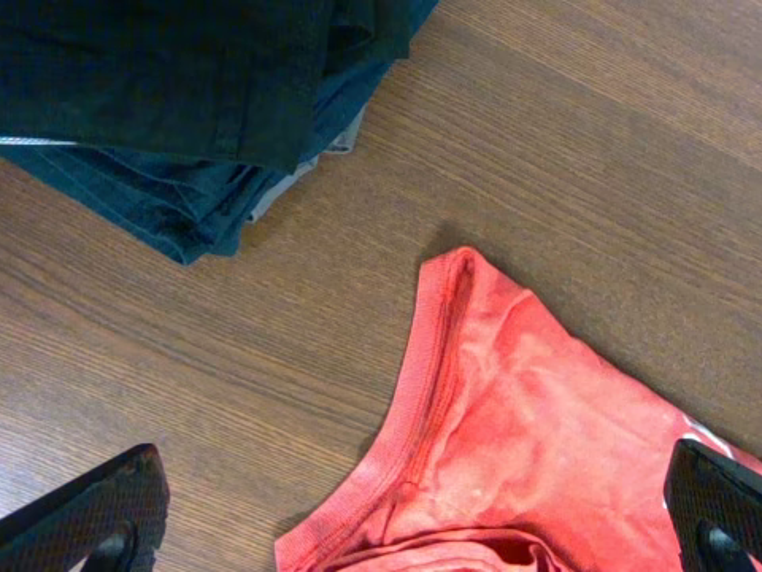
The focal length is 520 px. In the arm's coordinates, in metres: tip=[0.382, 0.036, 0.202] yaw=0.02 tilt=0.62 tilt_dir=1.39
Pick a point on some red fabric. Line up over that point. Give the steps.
Red fabric: at (505, 482)
Spot straight below the gripper: (367, 399)
Offset right in the picture: about 0.080 m
Offset up in the picture: about -0.048 m
Picture right, in the arm's axes = (cos(yaw), sin(yaw)) = (cos(0.02), sin(0.02)) = (1.000, 0.020)
Picture up, in the arm's axes = (-sin(yaw), cos(yaw)) = (-0.020, 1.000)
Move = offset right * picture right + offset up * picture up = 0.080 * (1.000, 0.020) + (-0.048) * (-0.020, 1.000) = (0.081, -0.046) m
New position = tip + move = (0.382, 0.036) + (0.081, -0.046) = (0.463, -0.010) m
Distance to move = sqrt(0.081^2 + (-0.046)^2) = 0.093 m
Lined up already (within 0.02 m)? 0.093 >= 0.02, so no
